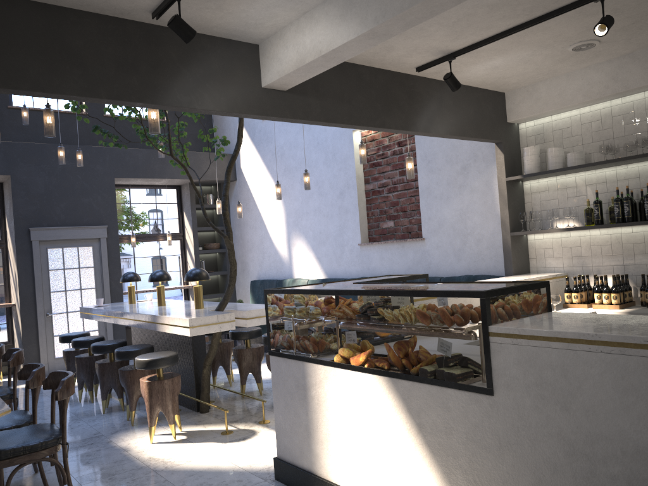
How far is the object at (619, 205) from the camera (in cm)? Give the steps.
Edge pixels: (617, 188), (619, 223)
Physical size ≈ 30.8 cm
Size in the image = √((619 - 617)² + (223 - 188)²) = 35 px
Focal length ≈ 560 px
Distance = focal length × physical size / size in the image = 560 × 30.8 / 35 = 492.8 cm
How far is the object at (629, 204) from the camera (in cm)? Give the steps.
Edge pixels: (627, 186), (631, 221)
Physical size ≈ 31.2 cm
Size in the image = √((631 - 627)² + (221 - 186)²) = 35 px
Distance = focal length × physical size / size in the image = 560 × 31.2 / 35 = 499.2 cm
